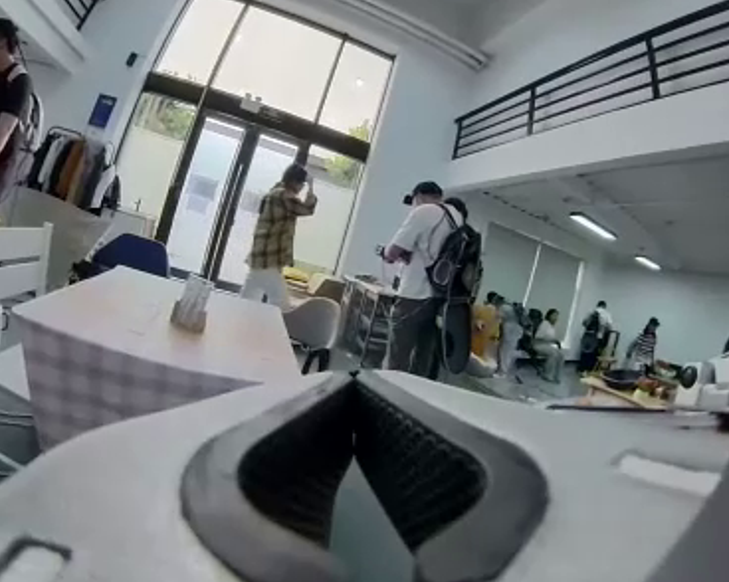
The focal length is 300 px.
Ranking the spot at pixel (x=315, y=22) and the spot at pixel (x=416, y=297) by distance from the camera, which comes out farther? The spot at pixel (x=315, y=22).
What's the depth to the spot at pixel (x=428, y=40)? 12.0 feet.
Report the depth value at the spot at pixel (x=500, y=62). 11.8 feet.
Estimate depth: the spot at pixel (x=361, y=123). 13.8 feet.
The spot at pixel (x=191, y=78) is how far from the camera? 10.6 feet.
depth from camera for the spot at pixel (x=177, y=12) 9.0 feet.
